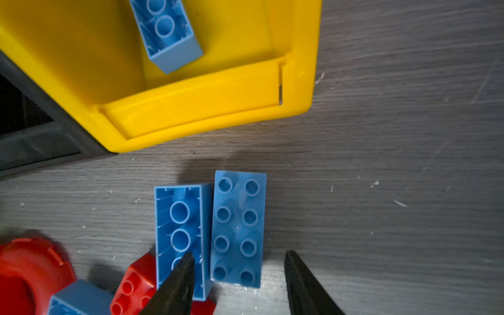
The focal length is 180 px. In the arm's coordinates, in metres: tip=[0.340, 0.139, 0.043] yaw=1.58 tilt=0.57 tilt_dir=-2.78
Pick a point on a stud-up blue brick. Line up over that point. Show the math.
Stud-up blue brick: at (238, 229)
Going straight down, the gripper lands at: (242, 253)
Offset right in the image ~ -0.003 m
Offset up in the image ~ 0.012 m
Image right, in the arm's axes = (cos(yaw), sin(yaw)) = (cos(1.58), sin(1.58)) = (-0.009, 1.000)
Image up, in the arm's axes = (-sin(yaw), cos(yaw)) = (-1.000, -0.009)
Move = offset right * image right + offset up * image up = -0.003 * (-0.009, 1.000) + 0.012 * (-1.000, -0.009) = (-0.012, -0.003) m
New position = tip + move = (0.340, 0.139) + (-0.012, -0.003) = (0.328, 0.136) m
Distance to move = sqrt((-0.012)**2 + (-0.003)**2) = 0.012 m
Lined up to begin with (within 0.02 m)? 0.012 < 0.02, so yes
